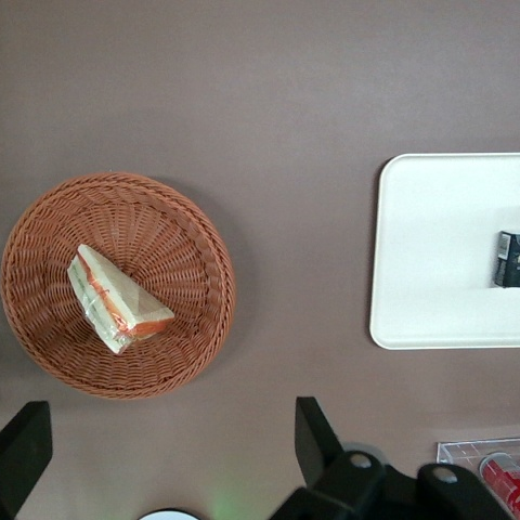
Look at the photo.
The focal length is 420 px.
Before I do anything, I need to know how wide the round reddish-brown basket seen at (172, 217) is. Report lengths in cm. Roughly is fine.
29 cm.
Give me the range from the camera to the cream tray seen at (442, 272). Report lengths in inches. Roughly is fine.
22 in.
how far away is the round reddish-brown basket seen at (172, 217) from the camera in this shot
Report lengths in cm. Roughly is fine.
53 cm.
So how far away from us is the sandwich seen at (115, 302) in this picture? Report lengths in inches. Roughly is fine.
19 in.
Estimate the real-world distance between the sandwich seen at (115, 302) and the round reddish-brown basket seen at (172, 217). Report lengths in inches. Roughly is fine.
5 in.
